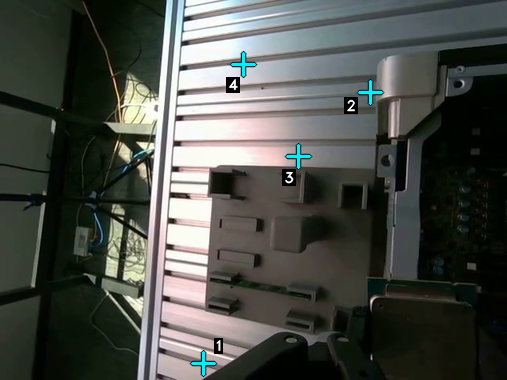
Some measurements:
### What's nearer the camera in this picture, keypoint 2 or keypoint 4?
Keypoint 2

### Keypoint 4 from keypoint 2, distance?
6.1 in

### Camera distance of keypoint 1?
15.4 in

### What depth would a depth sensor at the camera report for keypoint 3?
14.0 in

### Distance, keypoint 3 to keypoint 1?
11.1 in

